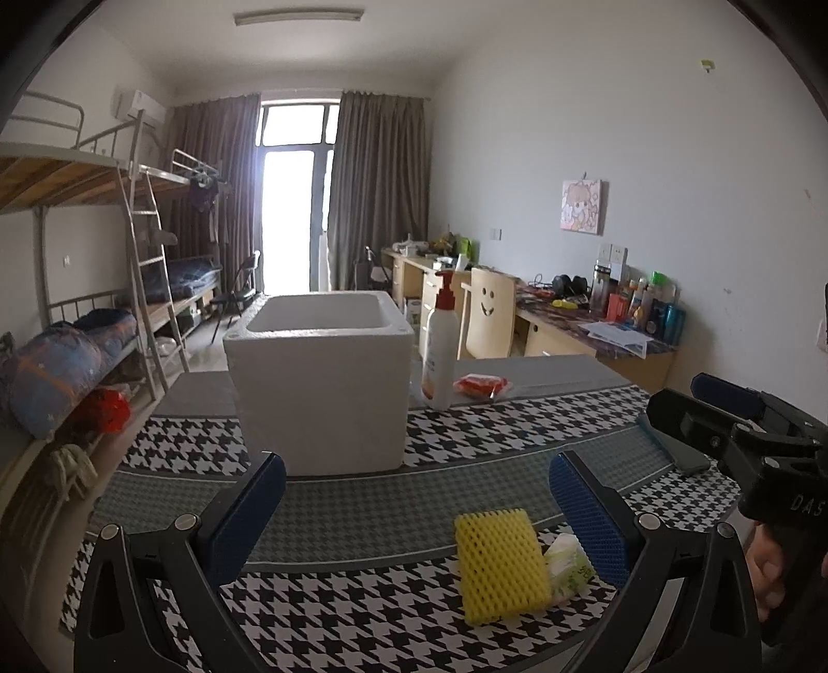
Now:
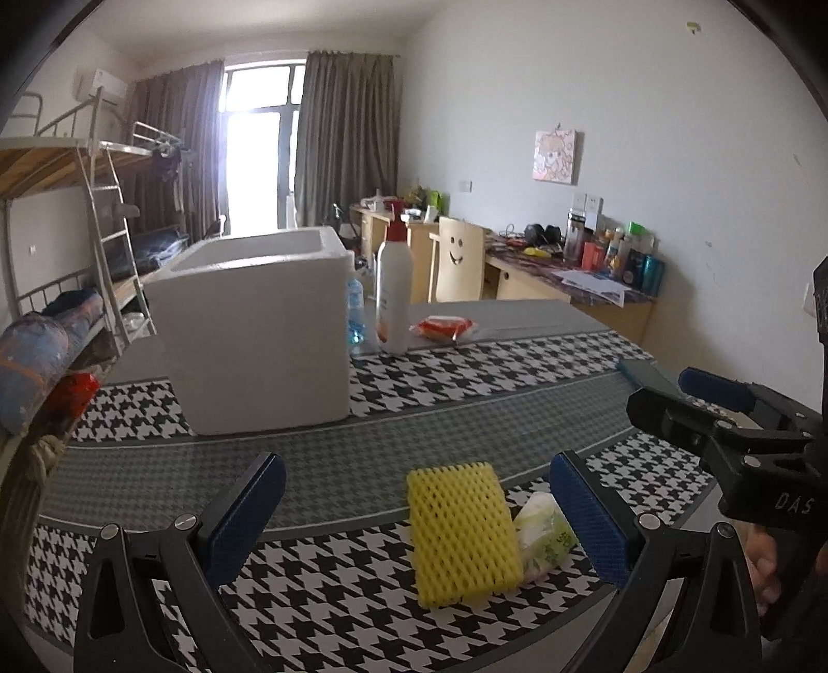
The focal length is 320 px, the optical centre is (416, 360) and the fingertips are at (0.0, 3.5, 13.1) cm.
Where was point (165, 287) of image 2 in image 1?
[243, 345]
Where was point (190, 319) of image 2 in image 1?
[266, 376]
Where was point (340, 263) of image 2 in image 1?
[407, 339]
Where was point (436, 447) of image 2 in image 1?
[478, 495]
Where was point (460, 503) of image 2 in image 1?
[500, 542]
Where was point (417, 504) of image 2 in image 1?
[464, 542]
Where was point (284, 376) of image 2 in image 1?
[349, 430]
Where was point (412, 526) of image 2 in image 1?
[460, 560]
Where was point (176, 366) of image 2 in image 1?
[248, 415]
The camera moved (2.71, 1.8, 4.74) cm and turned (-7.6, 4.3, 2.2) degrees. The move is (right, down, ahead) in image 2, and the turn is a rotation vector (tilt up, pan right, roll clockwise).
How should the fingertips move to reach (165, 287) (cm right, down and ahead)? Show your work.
Match in image 1: (243, 345)
Lens distortion: too large to triangulate
Depth by eye ≈ 18.0 cm
Right of the camera ≈ -18.8 cm
Down from the camera ≈ -5.5 cm
Offset = (right, down, depth) − fingertips = (-18.8, -5.5, 18.0) − (0.0, 3.5, 13.1) = (-18.8, -9.0, 4.9) cm
Would the fingertips close on that exact spot? no
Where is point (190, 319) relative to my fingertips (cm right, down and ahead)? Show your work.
Match in image 1: (266, 376)
Lens distortion: too large to triangulate
Depth by eye ≈ 20.1 cm
Right of the camera ≈ -17.5 cm
Down from the camera ≈ -3.2 cm
Offset = (right, down, depth) − fingertips = (-17.5, -3.2, 20.1) − (0.0, 3.5, 13.1) = (-17.5, -6.7, 7.0) cm
Would the fingertips close on that exact spot? no
